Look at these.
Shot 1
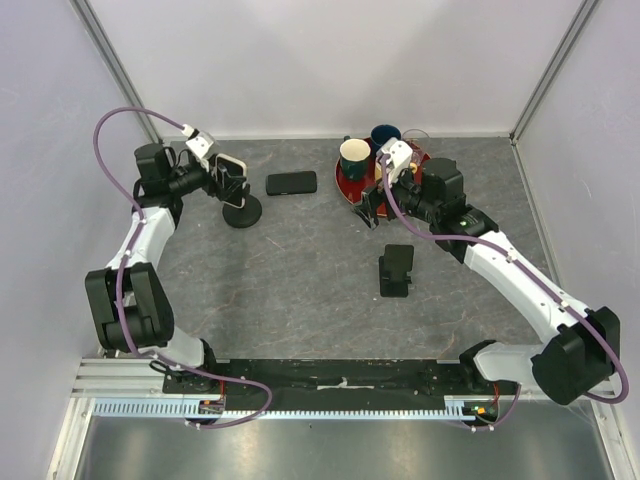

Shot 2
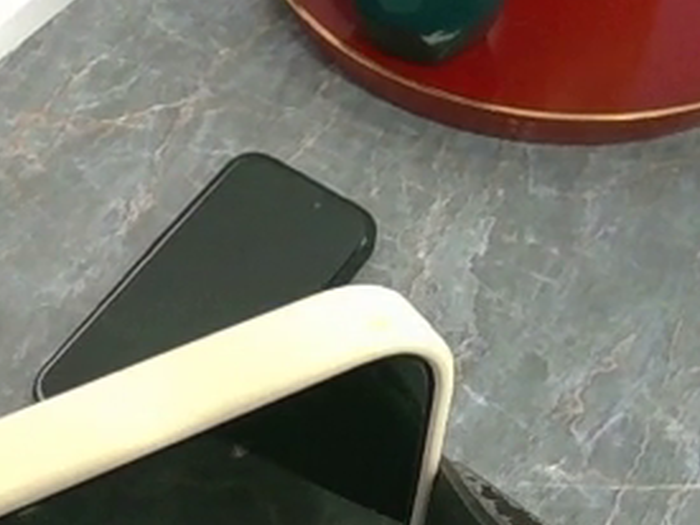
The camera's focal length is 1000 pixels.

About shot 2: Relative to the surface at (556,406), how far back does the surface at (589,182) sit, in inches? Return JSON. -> {"estimate_in": 2.4}
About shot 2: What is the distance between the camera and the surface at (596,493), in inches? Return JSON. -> {"estimate_in": 14.9}
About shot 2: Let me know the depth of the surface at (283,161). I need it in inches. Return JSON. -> {"estimate_in": 18.1}
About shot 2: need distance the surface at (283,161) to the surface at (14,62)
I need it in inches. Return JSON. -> {"estimate_in": 6.0}
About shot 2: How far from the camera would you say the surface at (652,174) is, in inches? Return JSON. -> {"estimate_in": 18.1}
